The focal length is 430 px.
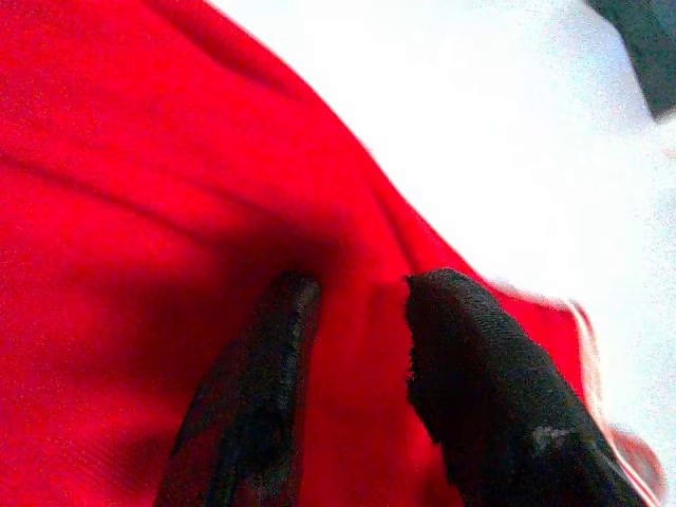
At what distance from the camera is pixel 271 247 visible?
100 mm

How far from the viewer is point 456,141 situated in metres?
0.224

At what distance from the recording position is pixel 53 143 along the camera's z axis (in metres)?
0.081

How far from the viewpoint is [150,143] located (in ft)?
0.296

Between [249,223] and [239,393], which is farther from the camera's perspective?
[249,223]

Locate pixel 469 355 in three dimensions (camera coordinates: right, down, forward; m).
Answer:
(0.021, 0.017, 0.068)

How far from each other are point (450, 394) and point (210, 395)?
1.56 inches

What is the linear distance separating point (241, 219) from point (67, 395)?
0.155 ft

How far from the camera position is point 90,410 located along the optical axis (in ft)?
0.243

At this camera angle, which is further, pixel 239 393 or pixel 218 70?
pixel 218 70

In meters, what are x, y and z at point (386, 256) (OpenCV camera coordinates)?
(0.013, 0.001, 0.115)

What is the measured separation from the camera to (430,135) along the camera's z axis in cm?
20.9

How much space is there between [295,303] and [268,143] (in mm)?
44

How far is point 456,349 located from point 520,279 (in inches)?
6.25

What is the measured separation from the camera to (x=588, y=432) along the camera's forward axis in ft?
0.186

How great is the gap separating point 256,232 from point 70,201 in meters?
0.037

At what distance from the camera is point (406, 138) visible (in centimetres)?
19.5

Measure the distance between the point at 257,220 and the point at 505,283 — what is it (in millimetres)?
145

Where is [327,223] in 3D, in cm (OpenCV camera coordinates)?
(-0.2, -0.7, 10.8)

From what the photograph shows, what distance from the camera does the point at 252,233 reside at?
0.098 metres

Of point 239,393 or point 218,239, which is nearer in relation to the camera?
point 239,393
